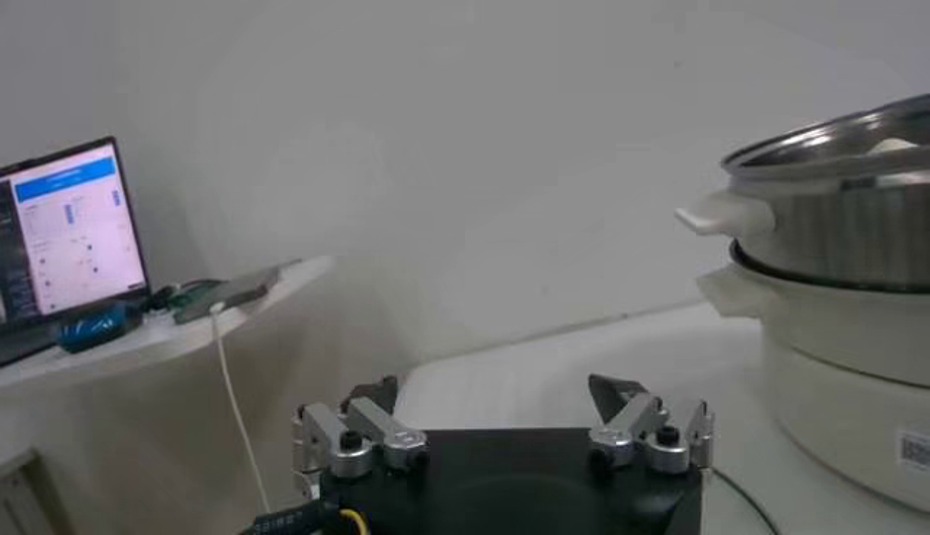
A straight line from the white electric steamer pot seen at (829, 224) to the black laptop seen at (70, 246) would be 929 millimeters long.
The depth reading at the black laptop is 720 millimeters.
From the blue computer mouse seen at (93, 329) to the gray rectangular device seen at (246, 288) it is 138 millimeters.
